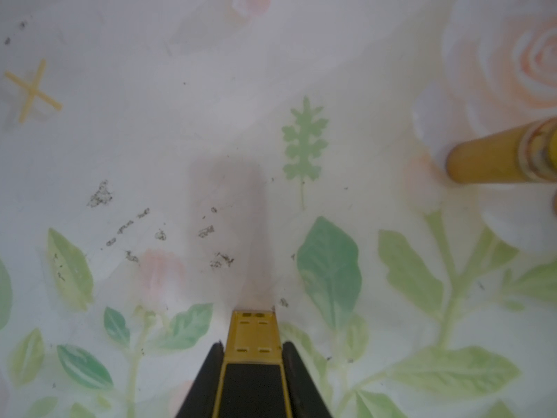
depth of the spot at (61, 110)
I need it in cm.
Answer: approx. 11.1 centimetres
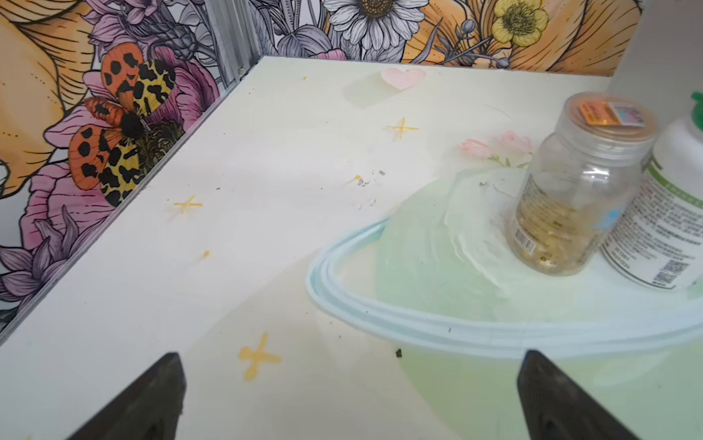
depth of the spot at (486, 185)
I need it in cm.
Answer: approx. 27.1 centimetres
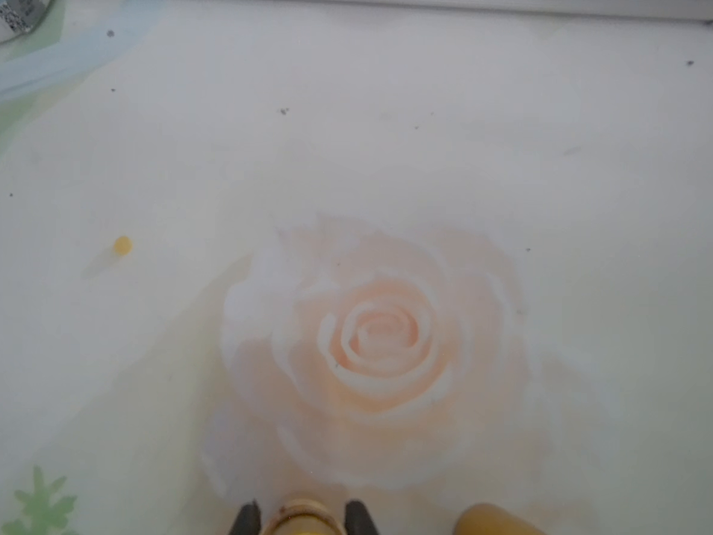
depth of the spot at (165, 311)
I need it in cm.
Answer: approx. 12.1 centimetres
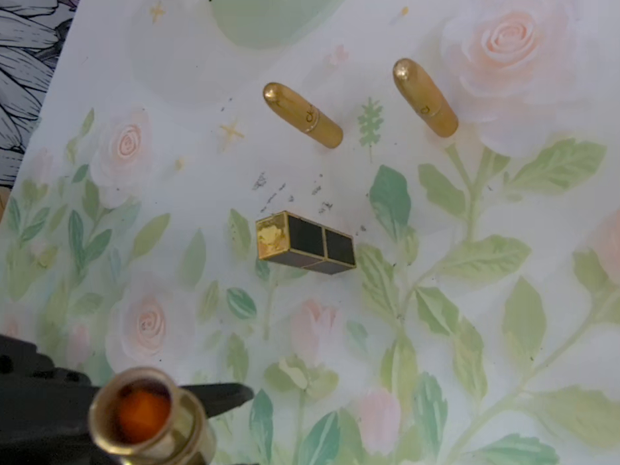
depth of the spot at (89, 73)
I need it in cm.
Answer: approx. 57.6 centimetres
